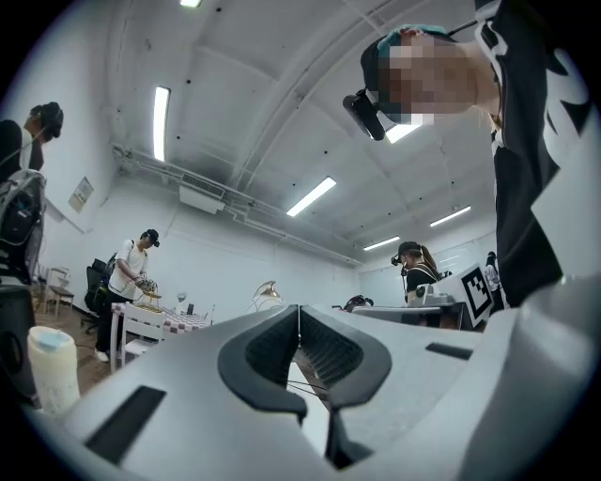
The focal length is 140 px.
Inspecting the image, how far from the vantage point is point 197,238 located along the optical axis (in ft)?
9.083

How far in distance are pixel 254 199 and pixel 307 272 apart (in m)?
2.741

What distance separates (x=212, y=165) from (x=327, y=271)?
15.081 feet

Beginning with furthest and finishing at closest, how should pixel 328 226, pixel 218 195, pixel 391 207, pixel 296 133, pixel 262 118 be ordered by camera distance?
pixel 328 226 → pixel 391 207 → pixel 218 195 → pixel 296 133 → pixel 262 118

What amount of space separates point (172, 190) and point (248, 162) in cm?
206.5

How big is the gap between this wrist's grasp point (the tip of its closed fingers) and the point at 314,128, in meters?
2.782

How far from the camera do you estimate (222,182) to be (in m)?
2.960

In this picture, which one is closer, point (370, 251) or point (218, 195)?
point (218, 195)

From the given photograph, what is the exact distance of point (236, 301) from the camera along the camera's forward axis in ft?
9.449

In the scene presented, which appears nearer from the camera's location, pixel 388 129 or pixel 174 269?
pixel 388 129

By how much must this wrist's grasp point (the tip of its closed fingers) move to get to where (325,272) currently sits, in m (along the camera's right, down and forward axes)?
(0.857, 1.128, 4.737)

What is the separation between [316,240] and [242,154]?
11.469 feet

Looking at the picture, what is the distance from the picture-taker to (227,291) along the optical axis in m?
2.843

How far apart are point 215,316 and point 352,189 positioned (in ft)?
14.309

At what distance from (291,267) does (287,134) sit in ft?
10.752

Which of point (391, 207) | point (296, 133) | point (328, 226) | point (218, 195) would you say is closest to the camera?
point (296, 133)

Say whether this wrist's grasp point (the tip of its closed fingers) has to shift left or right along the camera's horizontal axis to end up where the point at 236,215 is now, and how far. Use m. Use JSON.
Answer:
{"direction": "left", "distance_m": 1.446}

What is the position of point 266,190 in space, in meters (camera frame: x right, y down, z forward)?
(-0.866, -1.236, 3.411)

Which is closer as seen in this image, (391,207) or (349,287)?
(391,207)

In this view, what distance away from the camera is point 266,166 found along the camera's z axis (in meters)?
2.792

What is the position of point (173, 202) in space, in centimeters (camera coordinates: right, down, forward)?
(-292.9, -84.8, 256.2)

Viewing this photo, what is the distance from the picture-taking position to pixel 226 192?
2864 millimetres

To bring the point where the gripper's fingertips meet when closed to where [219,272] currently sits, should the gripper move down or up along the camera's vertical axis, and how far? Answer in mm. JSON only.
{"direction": "down", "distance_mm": 697}

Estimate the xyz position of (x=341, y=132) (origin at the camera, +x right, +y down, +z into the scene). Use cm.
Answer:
(72.2, -189.2, 212.3)

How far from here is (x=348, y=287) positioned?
17.859 ft

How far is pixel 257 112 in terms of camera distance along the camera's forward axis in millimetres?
1687

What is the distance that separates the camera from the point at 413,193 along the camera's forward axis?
11.004 ft
